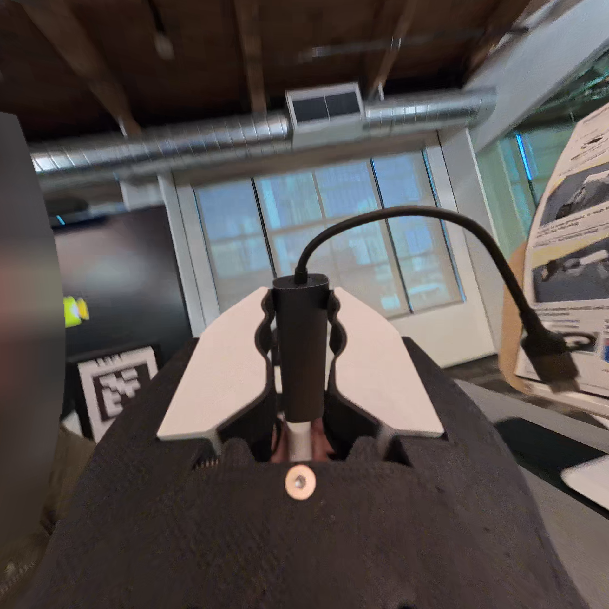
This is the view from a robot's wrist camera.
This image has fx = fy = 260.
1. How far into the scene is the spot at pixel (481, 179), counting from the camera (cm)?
Roughly 287.2 centimeters from the viewpoint.
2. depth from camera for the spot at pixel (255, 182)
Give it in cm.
Somewhere near 311.8 centimeters.
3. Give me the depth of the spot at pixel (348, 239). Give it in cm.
Close to 320.7 centimeters.
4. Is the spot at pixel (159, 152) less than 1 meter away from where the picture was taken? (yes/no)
No.
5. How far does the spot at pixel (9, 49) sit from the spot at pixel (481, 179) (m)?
Roughly 4.287 meters in a straight line.
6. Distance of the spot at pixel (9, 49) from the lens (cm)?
186.5 centimeters or so.
